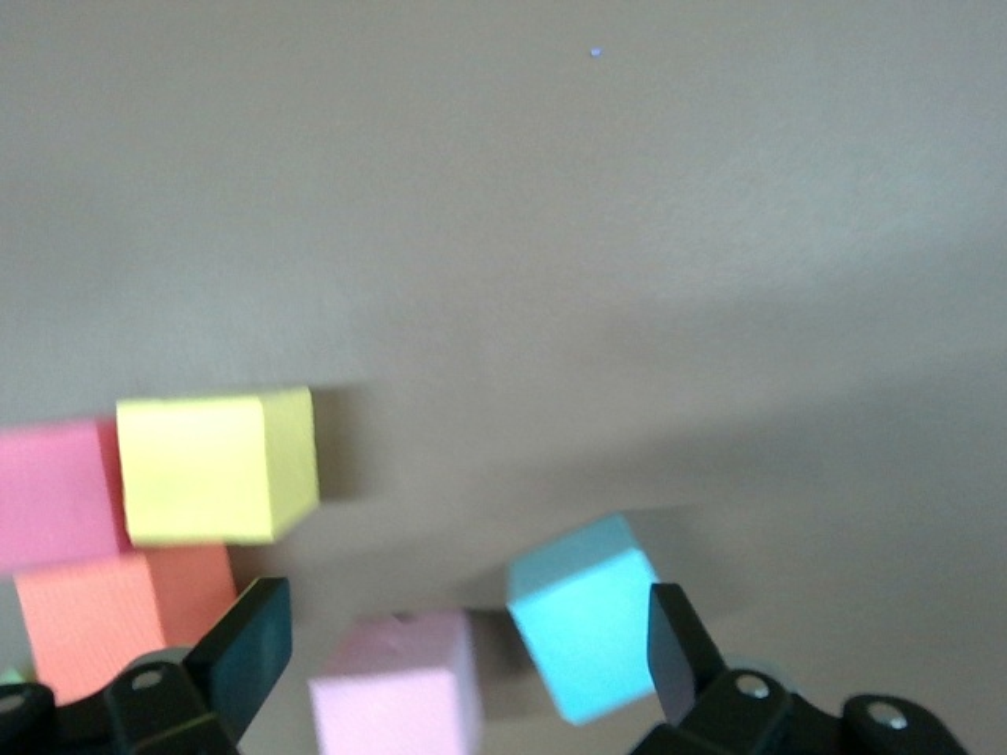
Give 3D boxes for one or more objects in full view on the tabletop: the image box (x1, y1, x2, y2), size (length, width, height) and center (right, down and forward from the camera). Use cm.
- yellow cube: [116, 389, 319, 546], [6.6, 6.2, 5.9], [-12.7, 3.8, 28.5] cm

